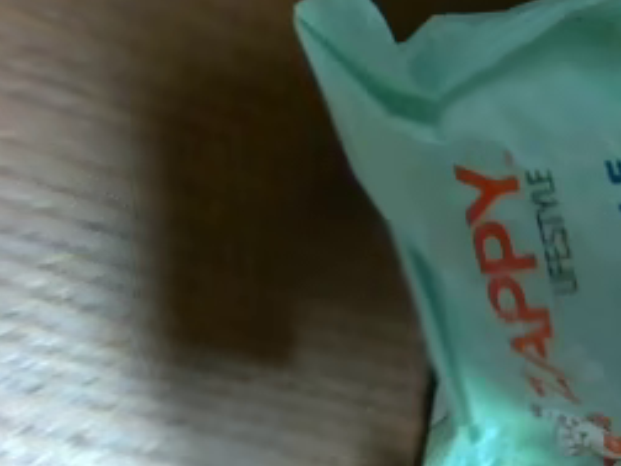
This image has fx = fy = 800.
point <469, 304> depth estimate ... 11 cm.
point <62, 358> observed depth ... 12 cm.
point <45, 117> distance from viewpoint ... 11 cm.
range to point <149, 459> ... 12 cm.
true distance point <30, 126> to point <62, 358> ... 3 cm.
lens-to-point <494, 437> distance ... 11 cm.
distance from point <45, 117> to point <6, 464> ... 5 cm.
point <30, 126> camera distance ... 11 cm.
